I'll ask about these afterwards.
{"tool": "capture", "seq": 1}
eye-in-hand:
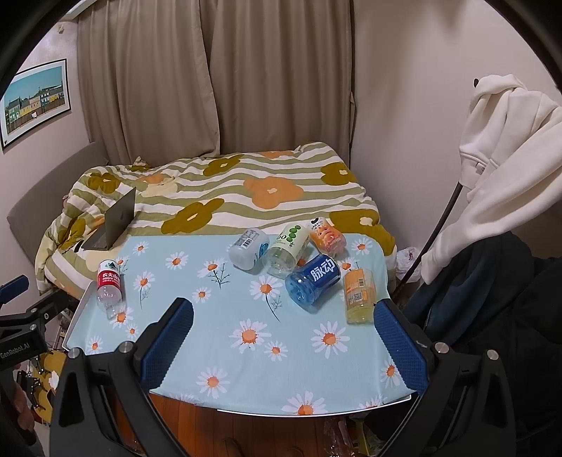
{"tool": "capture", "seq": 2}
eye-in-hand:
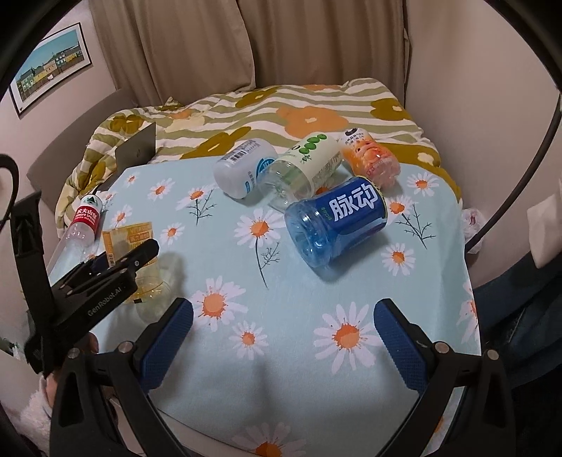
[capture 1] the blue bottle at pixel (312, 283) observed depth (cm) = 35
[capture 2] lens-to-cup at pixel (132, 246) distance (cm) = 17
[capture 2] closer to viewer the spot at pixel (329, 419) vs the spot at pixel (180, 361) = spot at pixel (329, 419)
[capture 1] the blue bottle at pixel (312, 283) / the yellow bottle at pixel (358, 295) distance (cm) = 8
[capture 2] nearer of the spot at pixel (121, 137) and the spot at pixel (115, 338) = spot at pixel (115, 338)
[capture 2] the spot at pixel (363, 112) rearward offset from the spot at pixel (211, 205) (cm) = 47
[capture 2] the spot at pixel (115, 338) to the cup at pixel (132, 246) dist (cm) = 13
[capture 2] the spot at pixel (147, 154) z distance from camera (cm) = 83
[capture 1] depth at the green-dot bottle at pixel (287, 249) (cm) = 40
